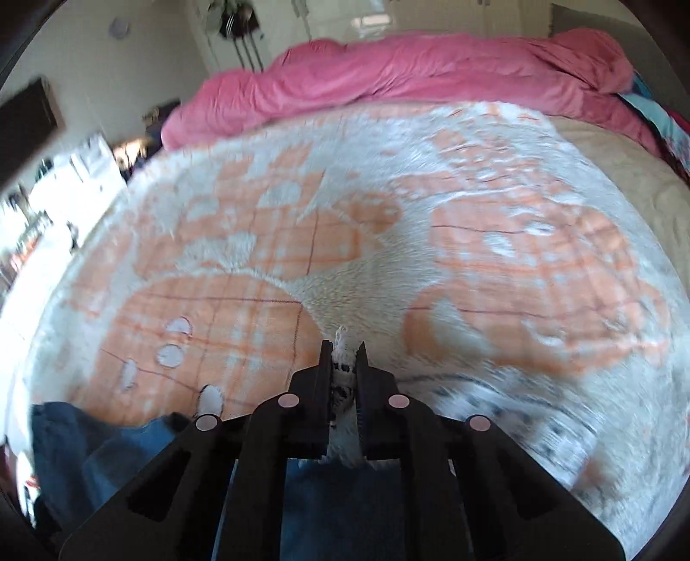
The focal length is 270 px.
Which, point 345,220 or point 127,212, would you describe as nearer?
point 345,220

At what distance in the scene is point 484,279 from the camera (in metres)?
0.165

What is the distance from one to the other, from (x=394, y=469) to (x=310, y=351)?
0.302ft

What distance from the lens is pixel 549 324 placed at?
0.431 ft

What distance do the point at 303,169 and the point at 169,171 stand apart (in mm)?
417

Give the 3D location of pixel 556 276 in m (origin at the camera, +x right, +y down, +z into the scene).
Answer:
(0.156, -0.006, 0.148)

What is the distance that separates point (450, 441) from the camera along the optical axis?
6.4 centimetres

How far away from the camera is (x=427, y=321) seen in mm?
158

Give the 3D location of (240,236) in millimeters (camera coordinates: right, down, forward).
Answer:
(-106, -50, 255)

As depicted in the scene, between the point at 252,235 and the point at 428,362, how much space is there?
0.655ft

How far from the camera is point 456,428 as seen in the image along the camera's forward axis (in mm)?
69

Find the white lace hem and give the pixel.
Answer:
[343, 371]

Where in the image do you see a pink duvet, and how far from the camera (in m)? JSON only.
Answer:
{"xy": [410, 74], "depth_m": 0.430}

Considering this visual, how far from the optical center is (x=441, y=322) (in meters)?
0.155

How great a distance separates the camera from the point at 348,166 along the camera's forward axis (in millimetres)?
294

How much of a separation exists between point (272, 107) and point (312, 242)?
1.656 ft

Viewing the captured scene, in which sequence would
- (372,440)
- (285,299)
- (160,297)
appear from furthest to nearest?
(160,297), (285,299), (372,440)

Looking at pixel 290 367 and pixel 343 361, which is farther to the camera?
pixel 290 367

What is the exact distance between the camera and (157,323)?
209 millimetres
